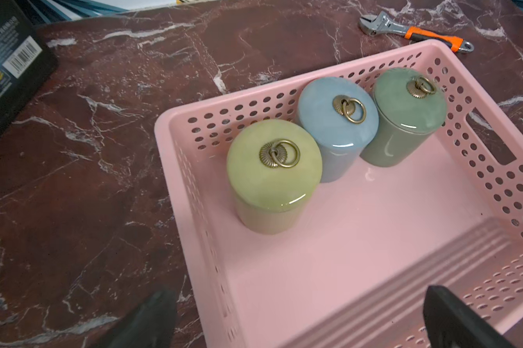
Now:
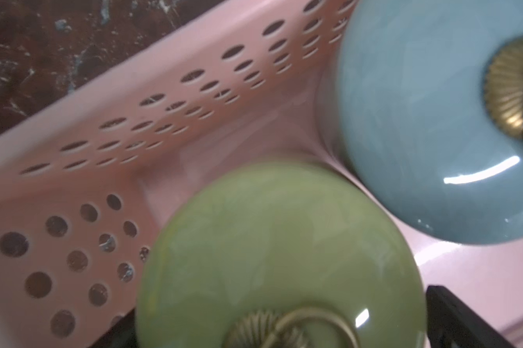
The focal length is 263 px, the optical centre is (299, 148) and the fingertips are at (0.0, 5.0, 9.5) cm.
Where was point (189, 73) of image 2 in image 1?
[237, 105]
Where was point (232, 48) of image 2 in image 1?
[252, 101]
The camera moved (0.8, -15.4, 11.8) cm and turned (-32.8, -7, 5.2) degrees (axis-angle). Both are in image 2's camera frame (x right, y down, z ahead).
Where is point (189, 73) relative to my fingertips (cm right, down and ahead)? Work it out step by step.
In image 1: (237, 105)
Lens distortion: small
With the camera's turn undone = (237, 105) rotated by (32.8, 7, -5.2) degrees = (244, -78)
Parallax in y = -78 - 73 = -151 px
Pixels from centre = -78 - 148 = -226 px
Depth = (focal length * move down - pixels from centre * move ahead) / parallax = (263 * (-15.4) - (-226) * 11.8) / (-151) = (-4050.2 - (-2666.8)) / (-151) = -1383.4 / (-151) = 9.2 cm
Right of the camera ~ -3.8 cm
Down from the camera ~ -2.4 cm
From the fingertips = (right, down, depth) - fingertips = (-3.8, -2.4, 9.2) - (0.0, 5.0, 9.5) = (-3.8, -7.4, -0.3) cm
Between the fingers? no
